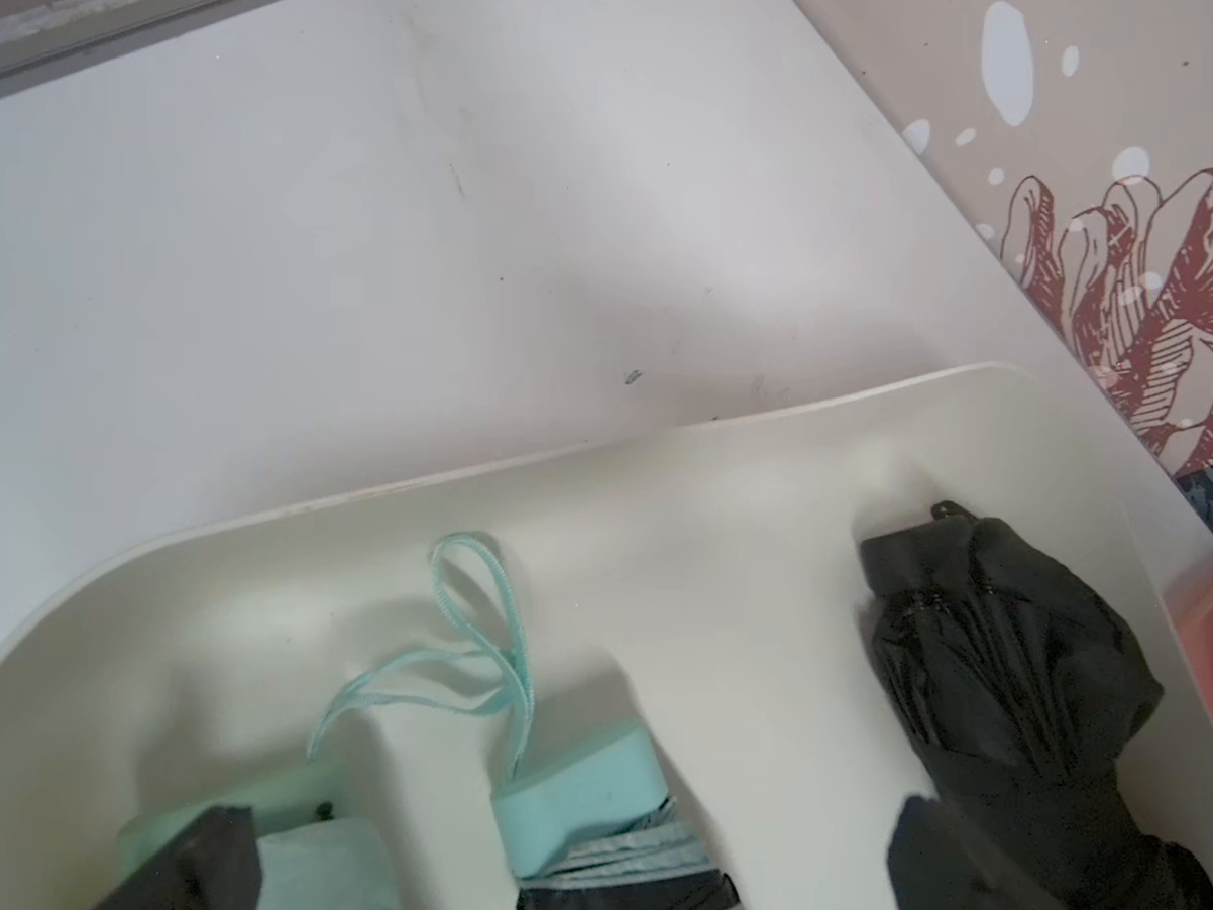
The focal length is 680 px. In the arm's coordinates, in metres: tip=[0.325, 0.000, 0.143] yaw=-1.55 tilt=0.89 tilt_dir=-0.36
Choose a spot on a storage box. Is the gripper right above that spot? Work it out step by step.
Storage box: at (721, 525)
Spot straight below the gripper: (399, 764)
Gap right in the picture ~ 0.124 m
Gap up in the picture ~ 0.080 m
Picture right, in the arm's axes = (cos(yaw), sin(yaw)) = (cos(-1.55), sin(-1.55)) = (0.021, -1.000)
Picture up, in the arm's axes = (-sin(yaw), cos(yaw)) = (1.000, 0.021)
Move = gap right * picture right + gap up * picture up = 0.124 * (0.021, -1.000) + 0.080 * (1.000, 0.021) = (0.083, -0.122) m
Goal = tip + move = (0.325, 0.000) + (0.083, -0.122) = (0.408, -0.122) m
Distance to move = sqrt(0.083**2 + (-0.122)**2) = 0.148 m
Lined up (within 0.02 m)? 0.148 >= 0.02, so no
